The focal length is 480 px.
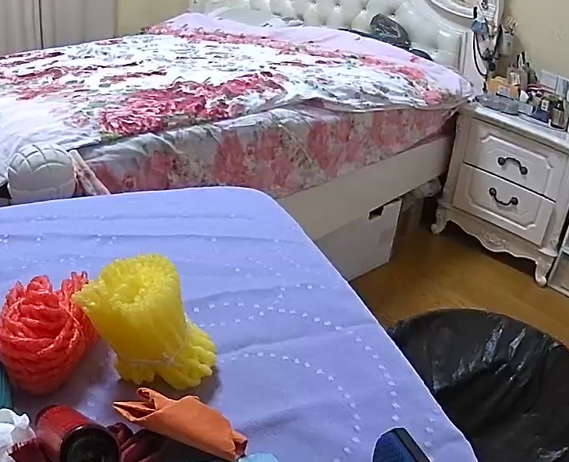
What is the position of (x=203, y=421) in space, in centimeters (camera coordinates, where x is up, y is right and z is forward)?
(-7.9, -3.2, 18.6)

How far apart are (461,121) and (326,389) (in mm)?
1702

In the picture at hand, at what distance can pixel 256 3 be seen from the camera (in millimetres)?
2518

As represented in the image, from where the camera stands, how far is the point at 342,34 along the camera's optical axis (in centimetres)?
193.2

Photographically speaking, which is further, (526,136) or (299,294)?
(526,136)

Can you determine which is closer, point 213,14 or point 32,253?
point 32,253

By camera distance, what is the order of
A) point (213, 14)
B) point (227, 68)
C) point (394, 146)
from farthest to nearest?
point (213, 14)
point (394, 146)
point (227, 68)

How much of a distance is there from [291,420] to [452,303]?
1392mm

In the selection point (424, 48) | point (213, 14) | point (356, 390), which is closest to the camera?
point (356, 390)

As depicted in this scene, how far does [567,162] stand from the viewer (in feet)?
4.964

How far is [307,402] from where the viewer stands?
9.22 inches

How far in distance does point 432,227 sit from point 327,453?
5.960 feet

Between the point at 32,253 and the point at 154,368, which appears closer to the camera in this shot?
the point at 154,368

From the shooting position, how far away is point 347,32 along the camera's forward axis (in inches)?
77.31

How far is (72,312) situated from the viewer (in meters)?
0.223

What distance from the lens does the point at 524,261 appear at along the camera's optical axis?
5.992 ft

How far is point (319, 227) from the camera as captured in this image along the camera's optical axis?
4.038ft

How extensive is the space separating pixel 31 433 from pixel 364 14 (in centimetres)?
236.7

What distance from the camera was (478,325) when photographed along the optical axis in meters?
0.456

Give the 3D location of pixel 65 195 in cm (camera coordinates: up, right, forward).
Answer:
(5.1, -27.3, 56.2)

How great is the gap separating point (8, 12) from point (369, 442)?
10.037 ft

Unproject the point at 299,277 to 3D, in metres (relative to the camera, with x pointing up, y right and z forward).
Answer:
(-0.033, 0.011, 0.338)

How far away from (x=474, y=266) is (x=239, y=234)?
1.555 m
